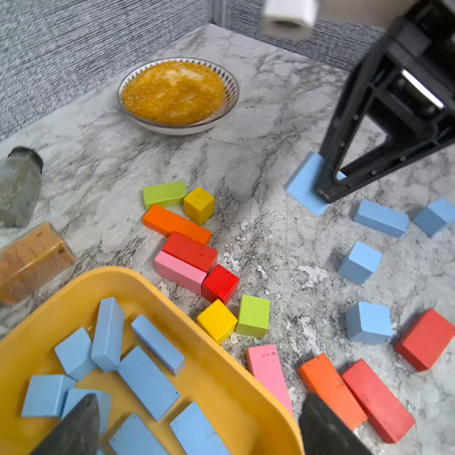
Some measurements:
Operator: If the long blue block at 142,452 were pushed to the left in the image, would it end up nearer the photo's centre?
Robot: no
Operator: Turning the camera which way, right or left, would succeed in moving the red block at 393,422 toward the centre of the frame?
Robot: right
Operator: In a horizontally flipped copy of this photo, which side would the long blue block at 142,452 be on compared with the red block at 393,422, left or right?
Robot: right
